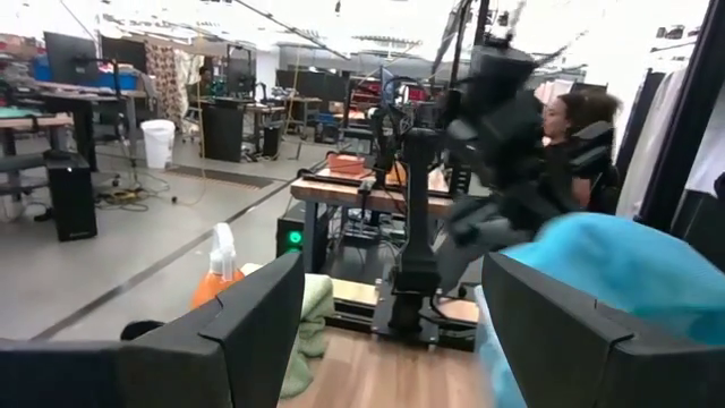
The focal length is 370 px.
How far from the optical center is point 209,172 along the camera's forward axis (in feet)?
17.331

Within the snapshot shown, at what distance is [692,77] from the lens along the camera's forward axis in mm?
523

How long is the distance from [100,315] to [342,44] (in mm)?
4757

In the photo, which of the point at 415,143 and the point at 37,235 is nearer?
the point at 415,143

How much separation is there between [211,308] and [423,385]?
601 mm

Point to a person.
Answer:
[578, 125]

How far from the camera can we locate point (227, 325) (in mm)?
63

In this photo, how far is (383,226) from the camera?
2955 mm

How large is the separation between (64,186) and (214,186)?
1.949m

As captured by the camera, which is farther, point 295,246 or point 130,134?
point 130,134

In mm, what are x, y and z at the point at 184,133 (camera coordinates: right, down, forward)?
(-2787, -1138, 5625)

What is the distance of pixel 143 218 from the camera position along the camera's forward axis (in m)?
3.467

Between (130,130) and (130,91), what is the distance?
1.705 ft

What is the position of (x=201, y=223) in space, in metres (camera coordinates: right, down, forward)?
(-1.567, 0.161, 3.498)

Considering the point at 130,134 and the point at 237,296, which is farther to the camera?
the point at 130,134

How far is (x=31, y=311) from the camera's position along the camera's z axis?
202.7 cm

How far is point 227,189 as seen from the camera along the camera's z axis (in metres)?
4.633

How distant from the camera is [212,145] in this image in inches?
224.75
